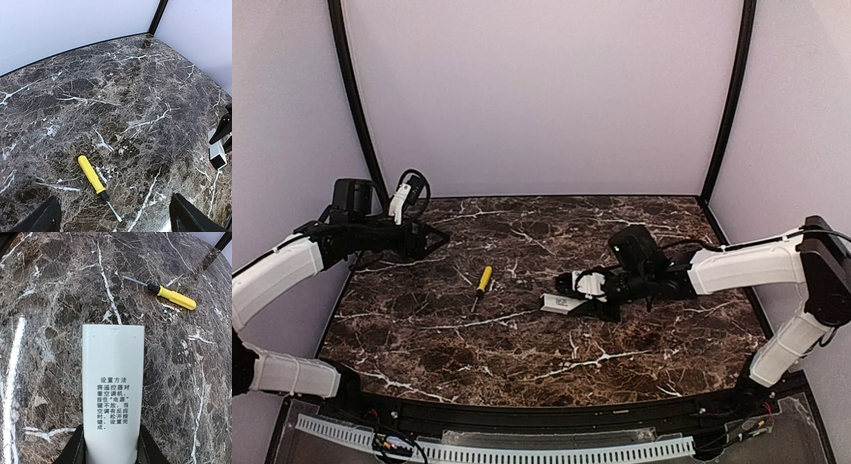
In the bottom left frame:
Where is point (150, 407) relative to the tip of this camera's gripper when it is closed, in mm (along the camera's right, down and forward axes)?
(46, 23, 104)

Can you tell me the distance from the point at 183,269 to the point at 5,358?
40.0 cm

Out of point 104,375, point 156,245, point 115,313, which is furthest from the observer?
point 156,245

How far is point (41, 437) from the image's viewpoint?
0.150 metres

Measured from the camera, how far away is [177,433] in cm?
19.3

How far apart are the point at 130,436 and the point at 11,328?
19.3cm

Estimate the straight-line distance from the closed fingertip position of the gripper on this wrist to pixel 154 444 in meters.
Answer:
0.032

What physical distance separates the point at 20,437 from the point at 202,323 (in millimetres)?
340

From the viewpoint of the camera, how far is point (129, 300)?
0.838 ft

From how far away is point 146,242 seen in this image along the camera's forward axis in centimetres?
35.3

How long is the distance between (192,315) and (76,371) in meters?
0.234

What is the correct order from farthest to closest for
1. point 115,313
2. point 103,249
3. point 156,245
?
point 156,245 → point 103,249 → point 115,313

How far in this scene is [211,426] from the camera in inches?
8.25

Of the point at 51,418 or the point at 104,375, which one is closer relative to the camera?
the point at 104,375

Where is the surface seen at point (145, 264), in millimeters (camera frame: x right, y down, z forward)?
(62, -172, 309)

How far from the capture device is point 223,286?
0.386 meters

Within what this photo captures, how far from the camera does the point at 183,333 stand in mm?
261

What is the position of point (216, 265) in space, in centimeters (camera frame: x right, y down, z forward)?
(33.9, -27.5, 43.8)

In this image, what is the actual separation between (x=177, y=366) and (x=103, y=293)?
15.7 cm

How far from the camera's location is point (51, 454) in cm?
14.5

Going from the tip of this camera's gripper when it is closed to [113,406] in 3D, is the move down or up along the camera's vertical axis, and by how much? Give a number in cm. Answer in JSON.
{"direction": "up", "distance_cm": 2.5}

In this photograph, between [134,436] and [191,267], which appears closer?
[134,436]

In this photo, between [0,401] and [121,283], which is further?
[121,283]

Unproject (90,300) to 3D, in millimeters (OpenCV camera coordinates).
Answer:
(-37, -70, 235)

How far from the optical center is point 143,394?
201 millimetres

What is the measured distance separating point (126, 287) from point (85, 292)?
71mm

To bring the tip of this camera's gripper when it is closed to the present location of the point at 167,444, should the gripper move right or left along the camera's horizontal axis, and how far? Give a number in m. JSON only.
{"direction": "right", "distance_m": 0.069}
